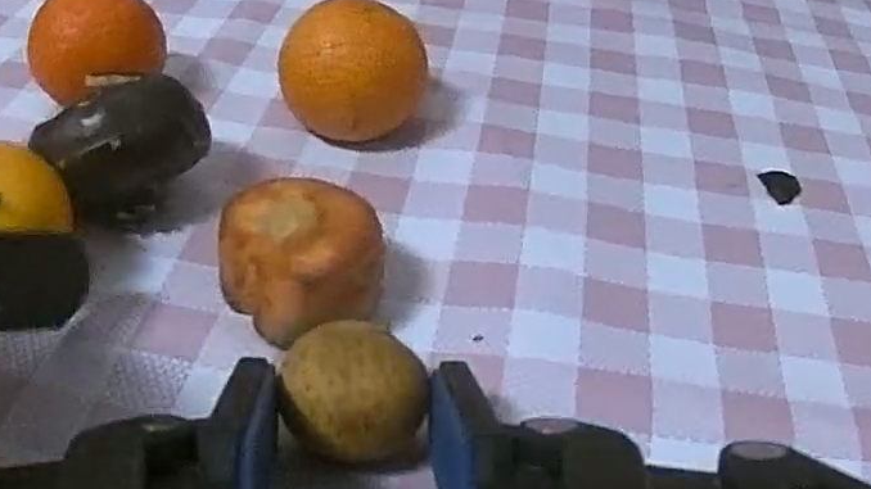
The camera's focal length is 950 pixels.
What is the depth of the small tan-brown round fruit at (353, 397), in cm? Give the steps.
Actual size ≈ 2.2 cm
Edge pixels: (353, 321), (353, 465)
Apparent size = 465 - 321 = 144 px
Depth = focal length × actual size / apparent size = 950 × 2.2 / 144 = 14.5 cm
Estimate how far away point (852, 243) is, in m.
0.215
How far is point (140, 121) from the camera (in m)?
0.201
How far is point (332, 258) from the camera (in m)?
0.175
